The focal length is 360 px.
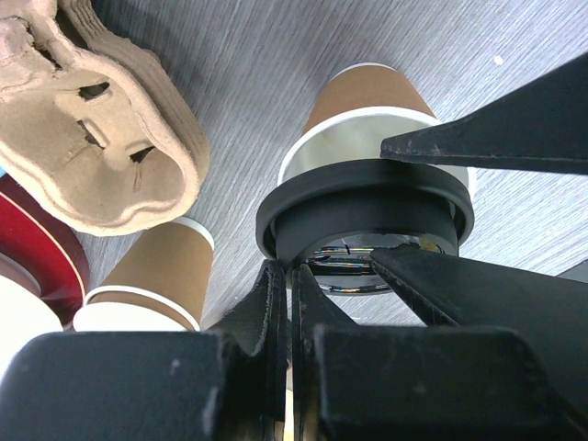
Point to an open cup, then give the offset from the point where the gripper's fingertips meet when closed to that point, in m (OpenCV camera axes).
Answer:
(147, 276), offset (-0.101, 0.020, 0.105)

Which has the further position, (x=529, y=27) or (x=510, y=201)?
(x=510, y=201)

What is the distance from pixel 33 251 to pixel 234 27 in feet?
1.045

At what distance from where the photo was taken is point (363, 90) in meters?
0.170

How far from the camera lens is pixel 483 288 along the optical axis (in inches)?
3.57

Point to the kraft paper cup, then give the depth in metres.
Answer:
(367, 101), 0.153 metres

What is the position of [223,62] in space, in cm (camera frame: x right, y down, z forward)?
(-4.4, -10.0, 22.3)

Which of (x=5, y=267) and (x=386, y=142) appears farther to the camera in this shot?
(x=5, y=267)

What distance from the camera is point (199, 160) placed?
8.14 inches

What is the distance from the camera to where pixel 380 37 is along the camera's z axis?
8.03 inches

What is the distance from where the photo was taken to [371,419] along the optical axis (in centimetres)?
2.9

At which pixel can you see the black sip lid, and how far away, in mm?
(363, 197), 124 mm

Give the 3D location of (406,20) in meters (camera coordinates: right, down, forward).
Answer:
(0.062, -0.111, 0.197)

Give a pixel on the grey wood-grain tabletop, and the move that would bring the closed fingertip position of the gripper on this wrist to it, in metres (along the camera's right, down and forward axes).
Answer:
[230, 55], offset (-0.036, -0.121, 0.071)

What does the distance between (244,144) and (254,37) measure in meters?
0.074

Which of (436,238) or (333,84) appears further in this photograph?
(333,84)

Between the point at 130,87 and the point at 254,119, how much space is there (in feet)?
0.316

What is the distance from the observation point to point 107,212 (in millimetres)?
230

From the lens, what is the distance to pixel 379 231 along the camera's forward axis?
12.2 cm

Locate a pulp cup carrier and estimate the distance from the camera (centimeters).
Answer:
(92, 119), 22.3 centimeters

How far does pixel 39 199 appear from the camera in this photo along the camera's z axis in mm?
213
